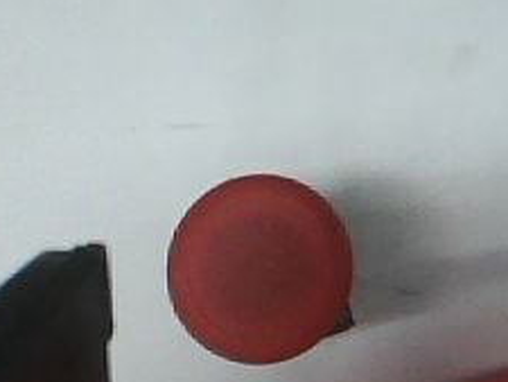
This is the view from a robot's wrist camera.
Operator: I'm wondering whether the red button near (263, 265) is less wide than 0.7 inches. (Y/N)
Robot: N
